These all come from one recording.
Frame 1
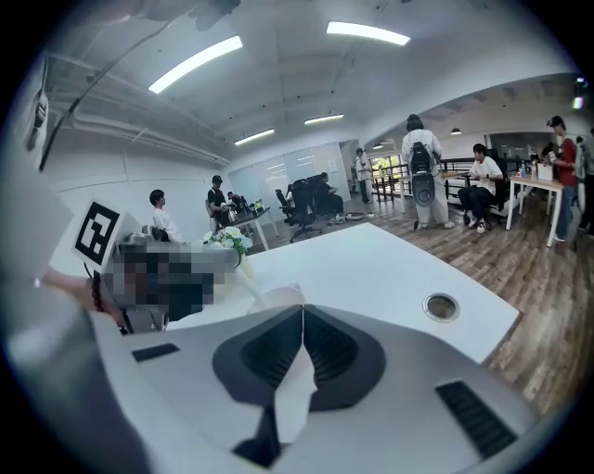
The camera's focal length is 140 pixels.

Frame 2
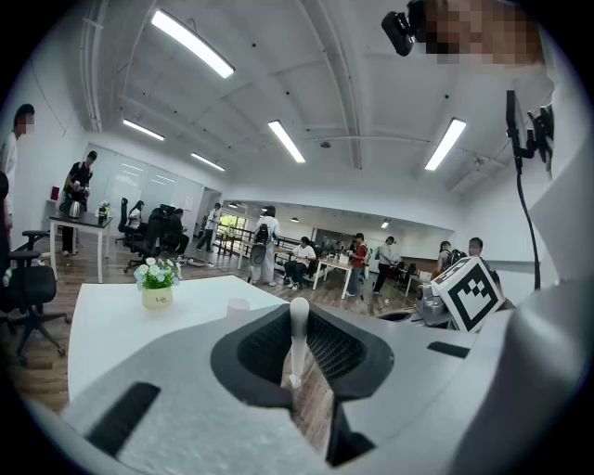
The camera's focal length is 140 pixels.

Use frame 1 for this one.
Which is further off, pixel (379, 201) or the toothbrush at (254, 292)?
Pixel (379, 201).
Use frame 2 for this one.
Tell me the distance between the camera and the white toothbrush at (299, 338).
0.10 meters.
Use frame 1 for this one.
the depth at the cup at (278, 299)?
0.19 meters.
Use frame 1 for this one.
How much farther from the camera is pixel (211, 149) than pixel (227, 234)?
3.14 meters.
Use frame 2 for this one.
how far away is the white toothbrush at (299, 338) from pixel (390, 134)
3.38 meters.
